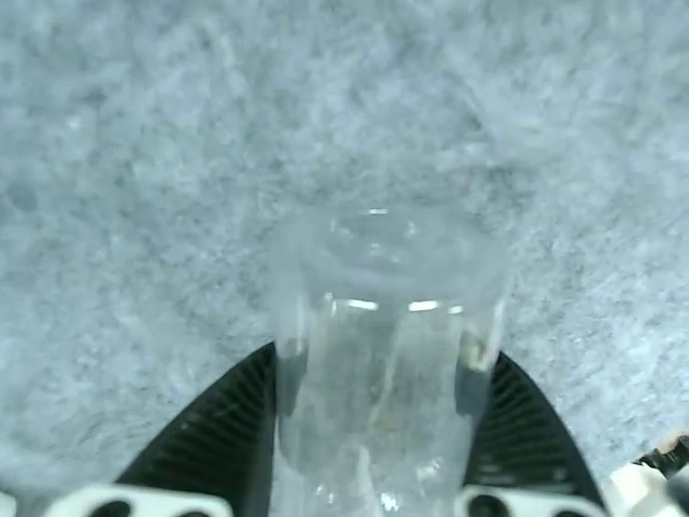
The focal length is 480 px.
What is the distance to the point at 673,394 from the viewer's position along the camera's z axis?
0.18 m

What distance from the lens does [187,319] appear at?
0.12 metres

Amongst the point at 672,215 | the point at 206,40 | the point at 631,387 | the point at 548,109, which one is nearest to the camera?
the point at 206,40

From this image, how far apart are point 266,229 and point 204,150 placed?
0.02 m

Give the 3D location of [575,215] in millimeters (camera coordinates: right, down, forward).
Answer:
(57, -11, 127)

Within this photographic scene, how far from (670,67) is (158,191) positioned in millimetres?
116

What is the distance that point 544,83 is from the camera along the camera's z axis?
0.11 metres

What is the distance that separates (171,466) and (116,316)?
4.5 centimetres

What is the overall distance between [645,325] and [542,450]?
0.295 ft

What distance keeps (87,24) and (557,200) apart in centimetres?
10.8

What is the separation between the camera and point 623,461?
0.639 feet

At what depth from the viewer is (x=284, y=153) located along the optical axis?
10.1cm

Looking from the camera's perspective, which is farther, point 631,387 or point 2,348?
point 631,387

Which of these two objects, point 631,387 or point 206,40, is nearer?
point 206,40

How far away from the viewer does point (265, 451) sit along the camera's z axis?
0.304 feet

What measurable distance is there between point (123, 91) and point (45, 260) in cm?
4.1

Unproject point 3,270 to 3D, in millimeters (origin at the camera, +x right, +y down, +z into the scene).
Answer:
(-74, 2, 102)

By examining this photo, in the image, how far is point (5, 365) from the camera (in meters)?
0.11

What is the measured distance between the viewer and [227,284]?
0.12 m

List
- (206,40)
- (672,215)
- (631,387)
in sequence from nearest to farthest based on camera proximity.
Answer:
(206,40) < (672,215) < (631,387)

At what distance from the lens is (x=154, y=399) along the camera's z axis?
128 mm

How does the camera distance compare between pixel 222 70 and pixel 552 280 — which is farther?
pixel 552 280

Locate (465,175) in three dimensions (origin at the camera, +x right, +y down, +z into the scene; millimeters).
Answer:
(25, -20, 113)
